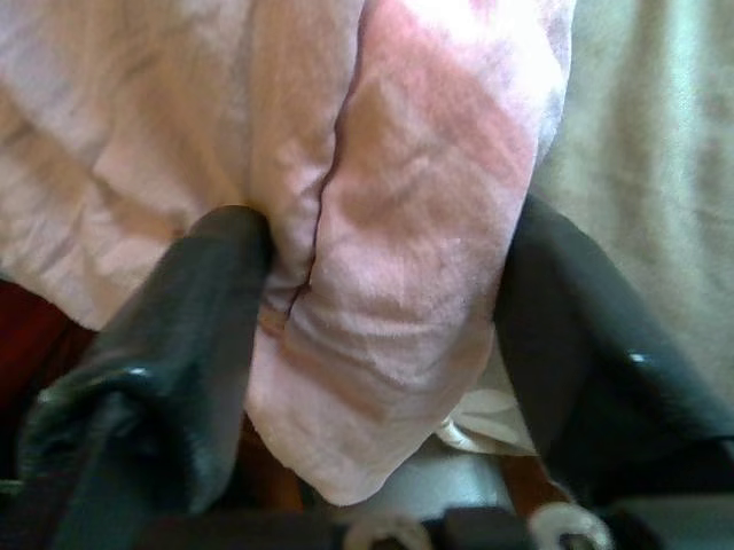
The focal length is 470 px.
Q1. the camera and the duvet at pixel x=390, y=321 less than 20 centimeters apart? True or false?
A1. True

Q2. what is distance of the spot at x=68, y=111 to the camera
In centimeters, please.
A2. Roughly 9.7 centimeters

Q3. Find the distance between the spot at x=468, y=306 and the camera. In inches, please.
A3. Roughly 3.3 inches

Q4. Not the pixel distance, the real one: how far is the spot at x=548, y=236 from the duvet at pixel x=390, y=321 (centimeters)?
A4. Roughly 3.1 centimeters

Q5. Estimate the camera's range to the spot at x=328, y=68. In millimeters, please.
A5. Roughly 68 millimeters

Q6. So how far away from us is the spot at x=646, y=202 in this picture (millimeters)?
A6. Roughly 90 millimeters

